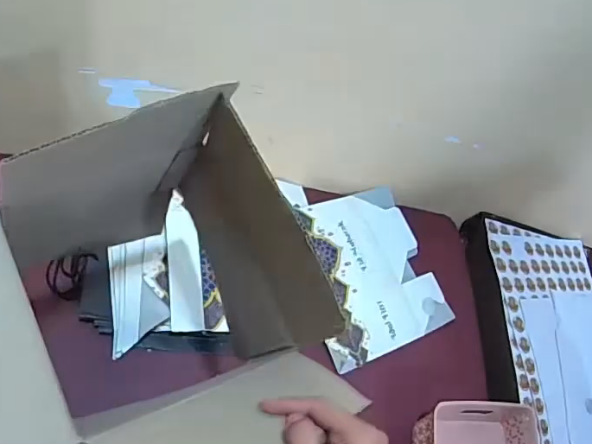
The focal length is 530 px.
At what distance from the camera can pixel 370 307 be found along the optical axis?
0.871 m

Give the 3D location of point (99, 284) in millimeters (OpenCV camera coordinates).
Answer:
(-270, 86, 693)

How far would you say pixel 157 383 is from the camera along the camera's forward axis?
71.4 cm

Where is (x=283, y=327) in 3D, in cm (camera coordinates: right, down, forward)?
(-1.0, 9.0, 45.4)

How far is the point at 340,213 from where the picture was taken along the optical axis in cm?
94.3

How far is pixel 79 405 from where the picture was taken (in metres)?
0.695

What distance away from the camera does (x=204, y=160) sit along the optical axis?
0.480 metres

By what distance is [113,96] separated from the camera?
2.268 ft

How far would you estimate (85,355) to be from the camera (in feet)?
2.297

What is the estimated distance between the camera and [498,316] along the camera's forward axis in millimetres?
943

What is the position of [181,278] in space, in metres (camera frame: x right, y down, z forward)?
(-0.161, 0.079, 0.732)

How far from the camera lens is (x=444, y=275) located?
96.0cm
